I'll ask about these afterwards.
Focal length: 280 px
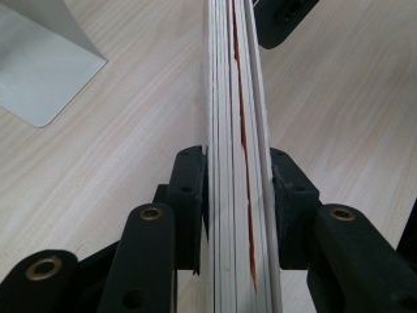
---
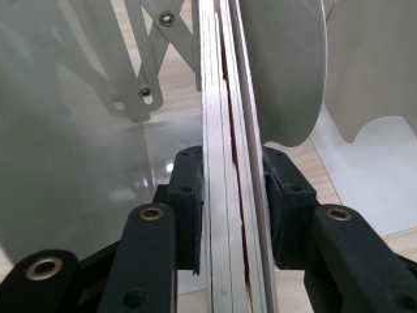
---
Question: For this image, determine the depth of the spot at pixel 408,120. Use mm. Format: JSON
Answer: {"value_mm": 239}

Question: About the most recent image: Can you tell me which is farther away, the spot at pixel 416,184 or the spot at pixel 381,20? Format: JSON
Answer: {"value": "spot at pixel 416,184"}

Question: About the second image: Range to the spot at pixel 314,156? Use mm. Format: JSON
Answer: {"value_mm": 228}

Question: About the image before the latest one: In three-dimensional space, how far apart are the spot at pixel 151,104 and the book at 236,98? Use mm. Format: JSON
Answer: {"value_mm": 163}

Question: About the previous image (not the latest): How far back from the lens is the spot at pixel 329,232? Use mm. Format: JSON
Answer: {"value_mm": 64}

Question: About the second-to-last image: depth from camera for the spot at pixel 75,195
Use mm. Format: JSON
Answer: {"value_mm": 206}

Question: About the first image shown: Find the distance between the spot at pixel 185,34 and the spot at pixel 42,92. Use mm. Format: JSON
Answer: {"value_mm": 138}

